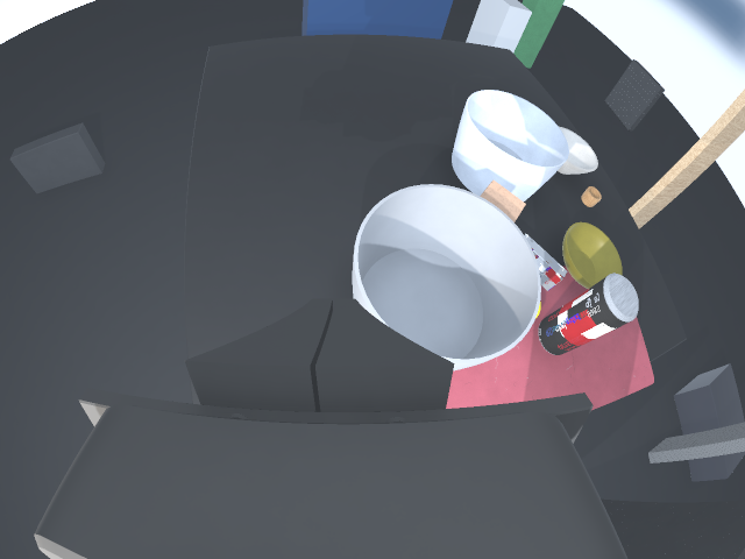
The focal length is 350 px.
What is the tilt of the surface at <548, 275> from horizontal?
Approx. 89 deg
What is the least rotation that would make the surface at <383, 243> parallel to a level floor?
Approx. 82 deg
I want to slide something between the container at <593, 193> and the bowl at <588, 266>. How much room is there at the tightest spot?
Approx. 3.3 in
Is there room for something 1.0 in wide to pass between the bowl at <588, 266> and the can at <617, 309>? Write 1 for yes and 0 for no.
1
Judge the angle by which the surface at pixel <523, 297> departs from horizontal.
Approx. 86 deg
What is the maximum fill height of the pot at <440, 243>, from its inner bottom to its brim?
Approx. 4.1 in
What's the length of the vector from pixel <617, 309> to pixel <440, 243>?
Approx. 8.6 in
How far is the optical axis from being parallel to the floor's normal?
Approx. 27 deg
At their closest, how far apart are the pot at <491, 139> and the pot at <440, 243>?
Approx. 3.9 in
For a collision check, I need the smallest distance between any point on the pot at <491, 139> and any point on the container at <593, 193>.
Approx. 4.0 in
